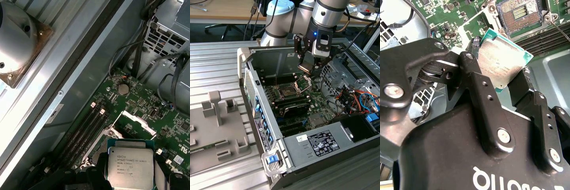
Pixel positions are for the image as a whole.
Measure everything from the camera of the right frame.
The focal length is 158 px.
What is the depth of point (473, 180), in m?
0.056
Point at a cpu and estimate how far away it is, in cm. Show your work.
Pixel: (500, 59)
Opposite edges: (480, 42), (516, 74)
Apparent span = √((516 - 480)² + (74 - 42)²) = 48 px
Physical span ≈ 4.6 cm
Depth = focal length × physical span / apparent span = 158 × 4.6 / 48 = 15.1 cm
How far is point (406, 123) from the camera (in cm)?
6.6
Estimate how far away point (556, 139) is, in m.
0.086
